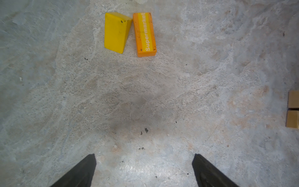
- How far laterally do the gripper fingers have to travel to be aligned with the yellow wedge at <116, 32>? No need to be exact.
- Around 0.04 meters left.
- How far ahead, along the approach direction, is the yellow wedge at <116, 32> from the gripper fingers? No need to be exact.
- Around 0.11 meters to go.
